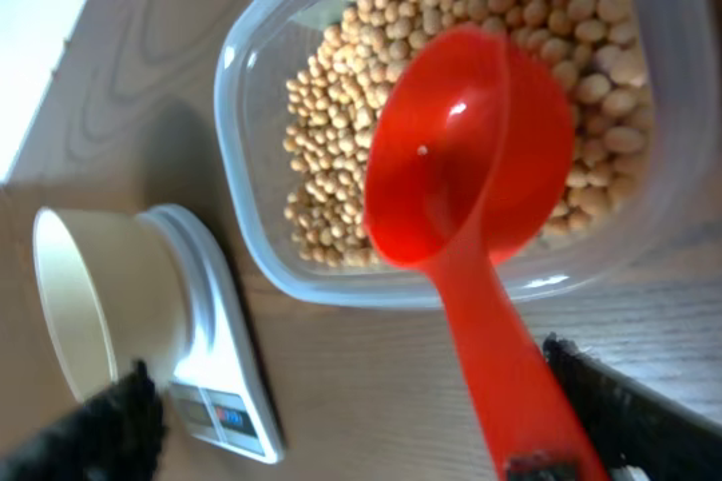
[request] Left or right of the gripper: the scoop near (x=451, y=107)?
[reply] Right, judging by the image.
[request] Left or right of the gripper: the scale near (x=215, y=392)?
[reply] Left, judging by the image.
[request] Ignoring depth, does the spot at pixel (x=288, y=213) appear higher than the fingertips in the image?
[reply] Yes.
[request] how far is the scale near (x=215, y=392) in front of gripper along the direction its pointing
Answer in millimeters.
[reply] Close to 203 mm.
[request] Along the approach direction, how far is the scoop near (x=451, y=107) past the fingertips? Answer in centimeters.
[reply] 6.1 cm or so.
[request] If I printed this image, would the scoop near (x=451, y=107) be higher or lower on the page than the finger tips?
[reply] The scoop near (x=451, y=107) is higher in the image.
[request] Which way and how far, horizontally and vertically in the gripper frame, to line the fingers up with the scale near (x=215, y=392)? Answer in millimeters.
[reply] You'd move 101 mm to the left and 196 mm down.
